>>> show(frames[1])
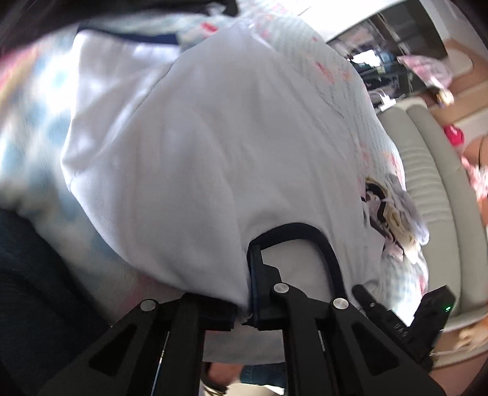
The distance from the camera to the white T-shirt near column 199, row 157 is 11 cm.
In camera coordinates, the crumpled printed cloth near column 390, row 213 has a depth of 33 cm.
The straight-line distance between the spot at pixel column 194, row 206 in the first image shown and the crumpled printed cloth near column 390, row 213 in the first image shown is 42 cm.
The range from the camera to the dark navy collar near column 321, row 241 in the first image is 17 cm.
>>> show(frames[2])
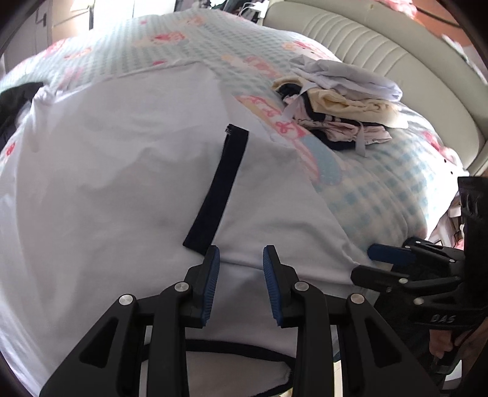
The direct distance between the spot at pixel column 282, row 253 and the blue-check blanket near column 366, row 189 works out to 15 cm.
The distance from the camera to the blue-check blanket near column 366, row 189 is 20 cm.
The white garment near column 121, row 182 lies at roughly 14 cm from the camera.
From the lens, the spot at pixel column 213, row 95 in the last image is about 24 cm away.
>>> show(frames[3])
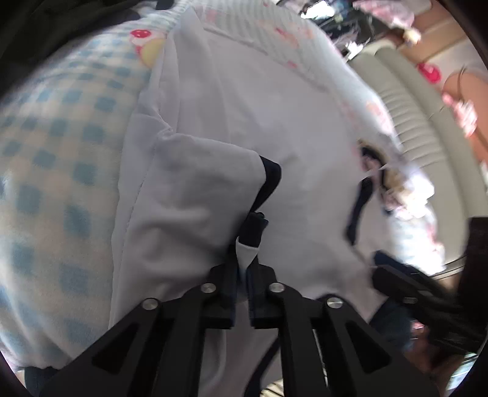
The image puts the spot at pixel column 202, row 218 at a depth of 10 cm.
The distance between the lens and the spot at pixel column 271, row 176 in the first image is 17 cm.
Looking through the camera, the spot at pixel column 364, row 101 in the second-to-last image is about 22 cm away.
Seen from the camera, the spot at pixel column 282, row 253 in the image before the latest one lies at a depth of 14 cm.
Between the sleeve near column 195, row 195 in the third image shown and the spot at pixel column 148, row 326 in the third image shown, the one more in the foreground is the spot at pixel column 148, row 326 in the third image shown.
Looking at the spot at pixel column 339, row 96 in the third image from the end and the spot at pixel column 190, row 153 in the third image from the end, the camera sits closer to the spot at pixel column 190, row 153 in the third image from the end.
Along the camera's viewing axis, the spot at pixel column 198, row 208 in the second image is 14 cm out.
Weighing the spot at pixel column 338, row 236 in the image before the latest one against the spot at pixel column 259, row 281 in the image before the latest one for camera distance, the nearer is the spot at pixel column 259, row 281 in the image before the latest one.
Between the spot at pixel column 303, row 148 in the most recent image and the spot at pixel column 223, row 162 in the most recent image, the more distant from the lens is the spot at pixel column 303, row 148 in the most recent image.
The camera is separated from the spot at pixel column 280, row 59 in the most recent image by 33 cm.
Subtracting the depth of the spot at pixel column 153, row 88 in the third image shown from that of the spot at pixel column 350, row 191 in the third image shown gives 11 cm.
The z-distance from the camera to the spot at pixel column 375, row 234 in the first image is 31 cm.
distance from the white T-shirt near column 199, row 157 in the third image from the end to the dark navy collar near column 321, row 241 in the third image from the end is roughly 14 cm
